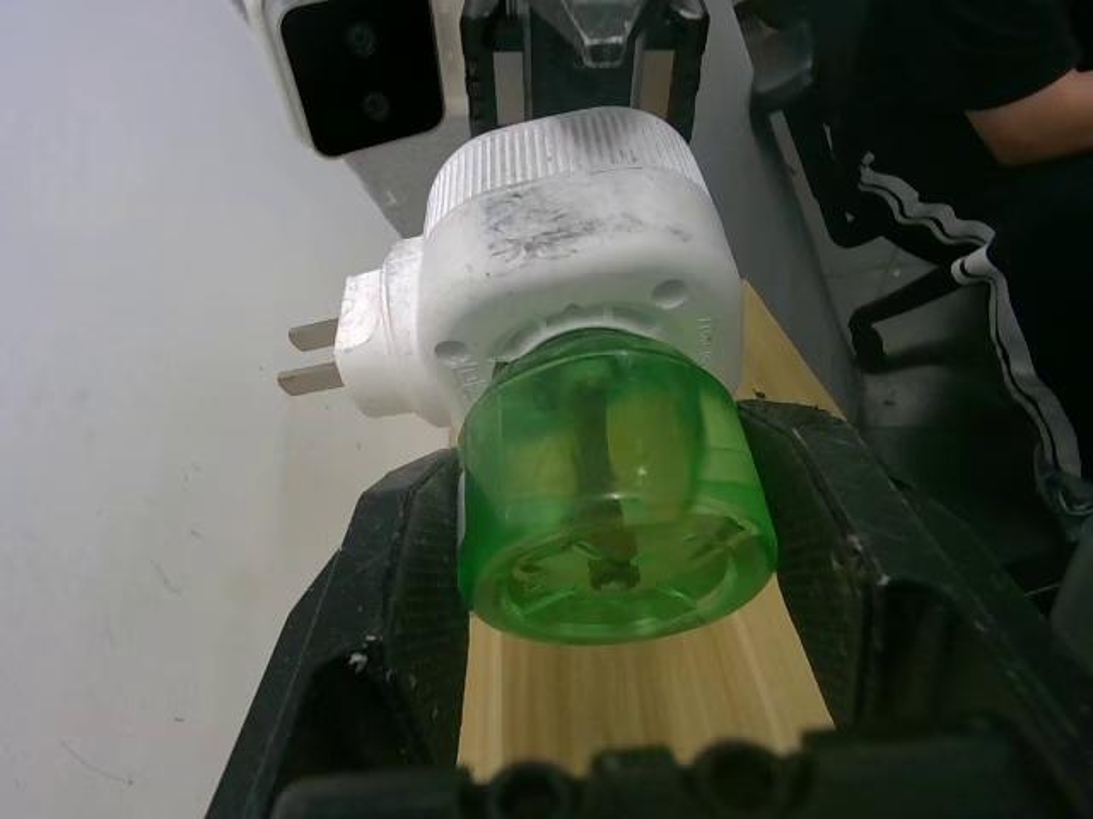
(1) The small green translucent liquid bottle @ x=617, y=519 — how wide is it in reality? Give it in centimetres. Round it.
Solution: Just about 4 cm.
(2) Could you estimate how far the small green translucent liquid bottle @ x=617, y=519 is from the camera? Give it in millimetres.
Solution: Somewhere near 76 mm.
